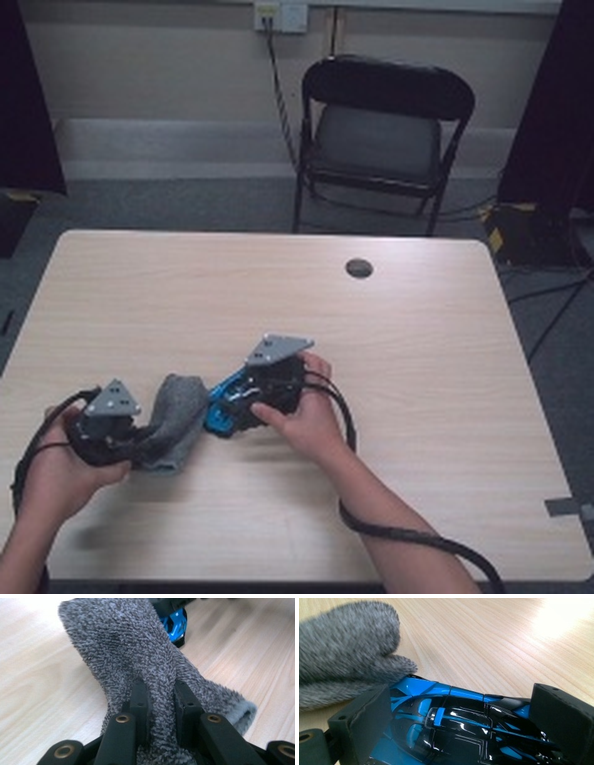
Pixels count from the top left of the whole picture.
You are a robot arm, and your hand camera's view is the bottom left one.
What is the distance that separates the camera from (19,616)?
177 millimetres

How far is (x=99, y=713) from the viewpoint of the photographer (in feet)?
0.460

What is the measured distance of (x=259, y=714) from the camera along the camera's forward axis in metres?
0.156

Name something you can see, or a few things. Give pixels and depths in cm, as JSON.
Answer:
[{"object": "grey terry sock", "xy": [134, 649], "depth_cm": 8.5}]

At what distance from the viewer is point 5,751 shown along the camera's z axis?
0.121 m

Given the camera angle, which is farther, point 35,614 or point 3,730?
point 35,614

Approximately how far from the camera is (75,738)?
5.11 inches

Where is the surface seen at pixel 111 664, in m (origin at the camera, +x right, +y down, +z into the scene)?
(-0.020, -0.010, 0.090)

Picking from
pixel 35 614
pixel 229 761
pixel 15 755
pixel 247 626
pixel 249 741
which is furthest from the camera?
pixel 247 626

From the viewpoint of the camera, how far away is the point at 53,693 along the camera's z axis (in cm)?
14.4

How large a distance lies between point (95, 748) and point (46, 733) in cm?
9.0

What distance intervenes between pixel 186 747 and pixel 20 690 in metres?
0.148

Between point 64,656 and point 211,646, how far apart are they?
0.157 meters

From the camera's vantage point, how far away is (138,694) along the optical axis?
0.076 meters

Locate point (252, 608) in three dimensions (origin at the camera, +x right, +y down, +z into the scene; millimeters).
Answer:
(139, -97, 220)

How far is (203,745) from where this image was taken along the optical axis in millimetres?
68

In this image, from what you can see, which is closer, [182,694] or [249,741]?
[182,694]
